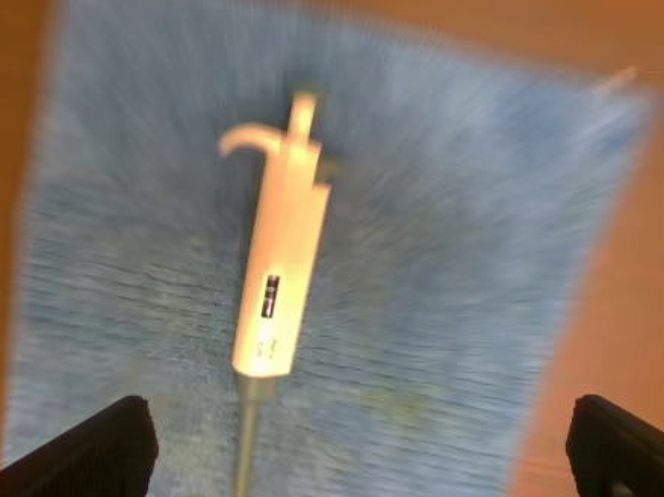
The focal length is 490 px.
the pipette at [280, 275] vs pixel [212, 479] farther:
pixel [212, 479]
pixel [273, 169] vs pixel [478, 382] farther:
pixel [478, 382]
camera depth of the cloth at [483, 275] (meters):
0.257
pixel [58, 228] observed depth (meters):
0.254
